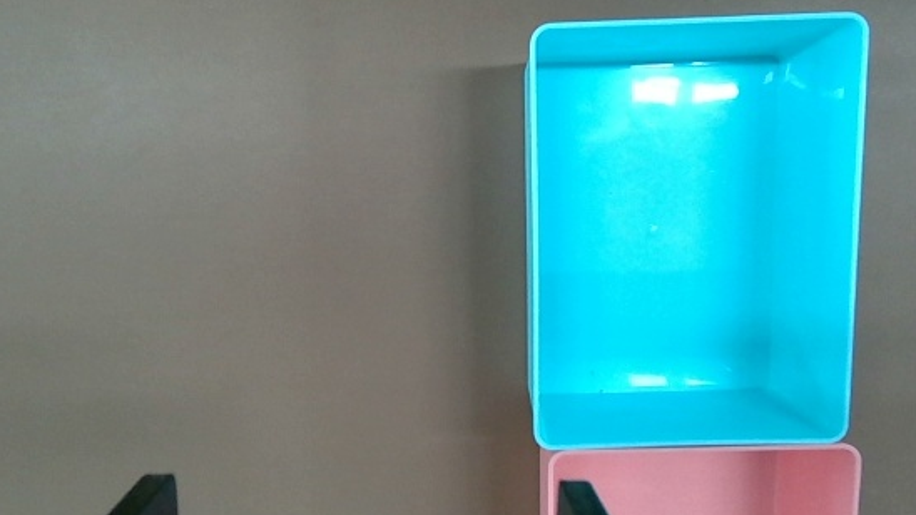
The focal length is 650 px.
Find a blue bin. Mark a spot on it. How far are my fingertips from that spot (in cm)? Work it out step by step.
Where the fingertips would meet: pixel (373, 494), depth ≈ 16.4 cm
Blue bin: pixel (696, 142), depth ≈ 56.1 cm
Ahead = object depth - fingertip depth = 56.1 - 16.4 = 39.7 cm
Right of the fingertips ≈ 25.5 cm
Down from the fingertips ≈ -16.0 cm
Straight-line distance = √(ahead² + right² + down²) = √(39.7² + 25.5² + (-16.0)²) = 49.8 cm
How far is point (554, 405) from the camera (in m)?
0.57
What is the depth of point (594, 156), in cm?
56.6
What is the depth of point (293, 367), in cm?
59.8
